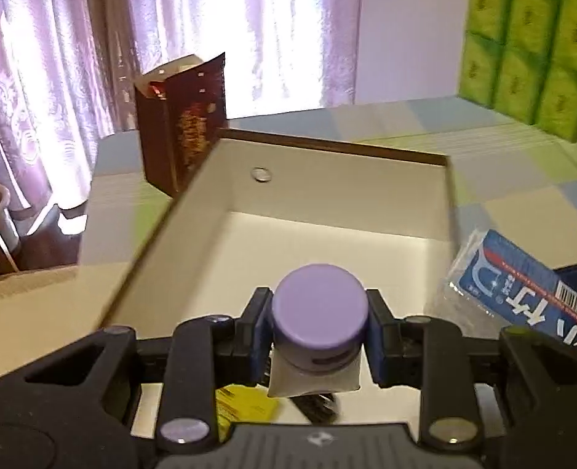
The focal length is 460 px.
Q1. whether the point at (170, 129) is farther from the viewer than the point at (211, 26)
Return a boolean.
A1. false

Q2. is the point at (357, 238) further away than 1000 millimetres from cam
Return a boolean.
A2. false

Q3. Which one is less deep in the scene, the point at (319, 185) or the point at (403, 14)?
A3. The point at (319, 185) sits closer.

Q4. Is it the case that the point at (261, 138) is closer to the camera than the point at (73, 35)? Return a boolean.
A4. true

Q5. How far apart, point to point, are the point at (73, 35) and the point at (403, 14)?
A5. ~1002 millimetres

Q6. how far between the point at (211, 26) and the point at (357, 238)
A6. roughly 1159 millimetres

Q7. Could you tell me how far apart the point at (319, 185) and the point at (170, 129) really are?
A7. Approximately 181 millimetres.

